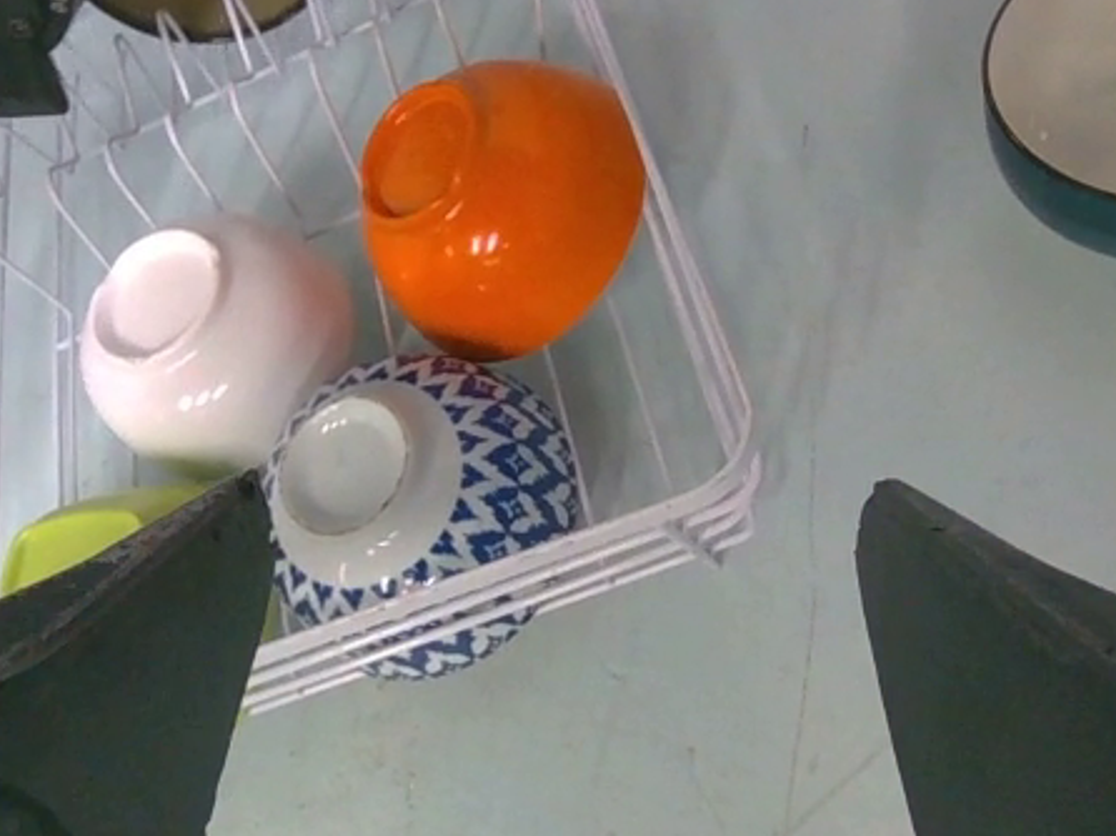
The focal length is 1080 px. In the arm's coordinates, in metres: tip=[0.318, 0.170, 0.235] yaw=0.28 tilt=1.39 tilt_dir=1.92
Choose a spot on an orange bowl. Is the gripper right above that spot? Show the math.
Orange bowl: pixel (499, 153)
Spot straight below the gripper: (817, 746)
Gap right in the image ≈ -0.070 m
Gap up in the image ≈ 0.178 m
Image right, in the arm's axes = (cos(yaw), sin(yaw)) = (cos(0.28), sin(0.28)) = (0.961, 0.276)
Image up, in the arm's axes = (-sin(yaw), cos(yaw)) = (-0.276, 0.961)
Move = gap right × image right + gap up × image up = -0.070 × (0.961, 0.276) + 0.178 × (-0.276, 0.961) = (-0.116, 0.152) m
Target = tip + move = (0.318, 0.170) + (-0.116, 0.152) = (0.202, 0.322) m
Distance to move = √((-0.116)² + 0.152²) = 0.191 m
Lined up (within 0.02 m)? 0.191 ≥ 0.02, so no
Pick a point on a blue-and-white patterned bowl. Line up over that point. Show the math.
Blue-and-white patterned bowl: pixel (426, 466)
Spot straight below the gripper: (817, 746)
Gap right in the image ≈ -0.100 m
Gap up in the image ≈ 0.078 m
Image right, in the arm's axes = (cos(yaw), sin(yaw)) = (cos(0.28), sin(0.28)) = (0.961, 0.276)
Image up, in the arm's axes = (-sin(yaw), cos(yaw)) = (-0.276, 0.961)
Move = gap right × image right + gap up × image up = -0.100 × (0.961, 0.276) + 0.078 × (-0.276, 0.961) = (-0.118, 0.047) m
Target = tip + move = (0.318, 0.170) + (-0.118, 0.047) = (0.200, 0.217) m
Distance to move = √((-0.118)² + 0.047²) = 0.127 m
Lined up before moving (within 0.02 m)? 0.127 ≥ 0.02, so no
